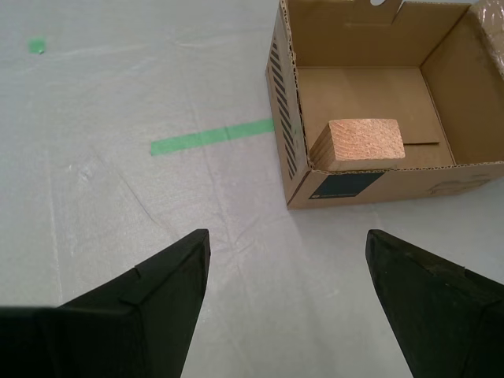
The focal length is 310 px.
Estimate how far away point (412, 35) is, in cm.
38.7
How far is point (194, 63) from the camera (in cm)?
41.6
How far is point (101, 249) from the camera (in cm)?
31.7
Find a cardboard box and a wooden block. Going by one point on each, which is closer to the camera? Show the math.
Cardboard box: at (417, 64), depth ≈ 44.3 cm
Wooden block: at (349, 145), depth ≈ 24.6 cm
Depths: 24.6 < 44.3
Closer: wooden block
